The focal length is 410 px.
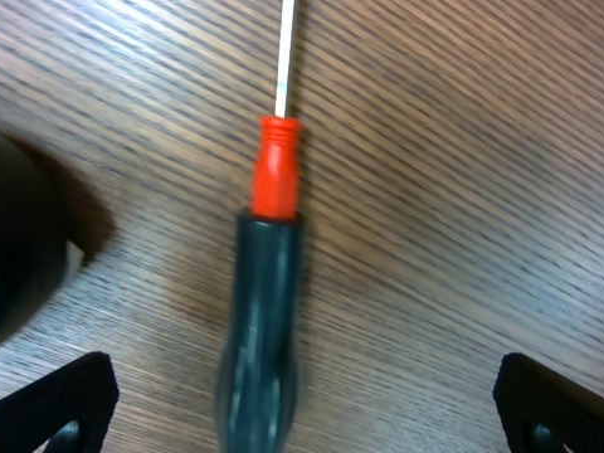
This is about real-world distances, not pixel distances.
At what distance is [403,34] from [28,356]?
0.464 ft

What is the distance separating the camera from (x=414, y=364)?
131 mm

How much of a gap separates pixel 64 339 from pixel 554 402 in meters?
0.127

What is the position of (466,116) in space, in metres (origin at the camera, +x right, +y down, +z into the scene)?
(0.045, -0.030, 0.112)

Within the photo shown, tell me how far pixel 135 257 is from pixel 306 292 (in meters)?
0.050

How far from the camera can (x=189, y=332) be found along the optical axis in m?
0.124

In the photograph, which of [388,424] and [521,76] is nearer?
[521,76]

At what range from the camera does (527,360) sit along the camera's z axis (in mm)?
85

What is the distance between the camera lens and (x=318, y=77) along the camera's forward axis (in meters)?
0.107

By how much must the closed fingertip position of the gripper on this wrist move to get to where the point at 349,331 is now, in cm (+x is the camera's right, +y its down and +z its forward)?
(1.4, -0.1, 3.2)

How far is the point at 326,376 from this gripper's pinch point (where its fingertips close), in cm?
3.9

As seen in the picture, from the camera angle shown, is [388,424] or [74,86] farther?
[388,424]

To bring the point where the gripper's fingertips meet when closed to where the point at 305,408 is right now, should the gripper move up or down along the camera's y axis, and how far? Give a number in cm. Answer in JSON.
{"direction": "down", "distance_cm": 2.6}

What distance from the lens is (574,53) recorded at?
0.109 meters

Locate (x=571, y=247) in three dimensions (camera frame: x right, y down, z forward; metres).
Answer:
(0.083, 0.006, 0.123)

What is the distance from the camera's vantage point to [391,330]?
12.7 centimetres

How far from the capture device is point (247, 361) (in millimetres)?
106

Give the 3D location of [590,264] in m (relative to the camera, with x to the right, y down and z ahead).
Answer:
(0.090, 0.012, 0.125)

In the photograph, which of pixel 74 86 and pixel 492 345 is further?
pixel 492 345

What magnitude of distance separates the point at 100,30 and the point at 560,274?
14.8 centimetres

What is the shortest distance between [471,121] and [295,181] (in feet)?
0.173

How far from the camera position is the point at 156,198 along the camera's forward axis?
11.3 centimetres

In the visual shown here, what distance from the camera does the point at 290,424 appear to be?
0.380ft

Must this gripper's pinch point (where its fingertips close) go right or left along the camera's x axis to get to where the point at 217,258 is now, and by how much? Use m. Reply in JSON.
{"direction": "left", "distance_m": 0.025}

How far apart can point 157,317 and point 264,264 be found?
0.044 meters
